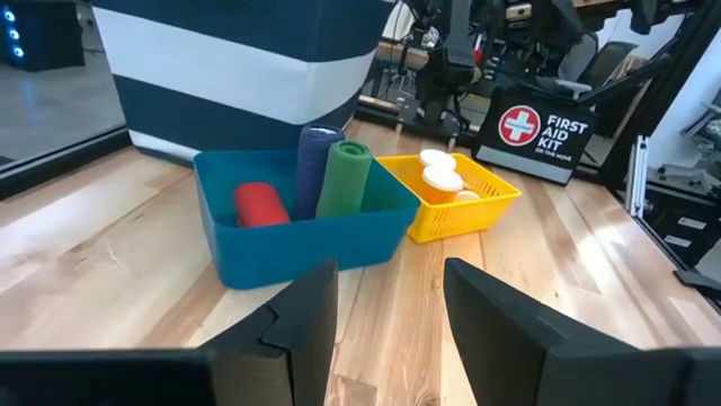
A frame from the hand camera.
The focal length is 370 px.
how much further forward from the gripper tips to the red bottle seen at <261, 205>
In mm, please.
218 mm
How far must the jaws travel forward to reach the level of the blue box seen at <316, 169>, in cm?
23.4 cm
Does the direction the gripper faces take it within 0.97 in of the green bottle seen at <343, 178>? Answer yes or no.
No
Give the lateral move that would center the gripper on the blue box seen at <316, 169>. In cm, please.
Left 5.4 cm
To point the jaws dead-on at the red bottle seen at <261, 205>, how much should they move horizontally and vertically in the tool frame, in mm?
Left 103 mm; down 58 mm
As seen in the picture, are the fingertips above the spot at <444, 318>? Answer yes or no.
Yes
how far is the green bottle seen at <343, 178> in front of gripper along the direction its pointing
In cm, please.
20.3 cm
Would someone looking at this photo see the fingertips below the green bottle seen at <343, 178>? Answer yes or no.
Yes
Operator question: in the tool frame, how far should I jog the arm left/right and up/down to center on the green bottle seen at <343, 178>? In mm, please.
Left 28 mm; down 28 mm
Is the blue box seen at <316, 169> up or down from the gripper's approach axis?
Down
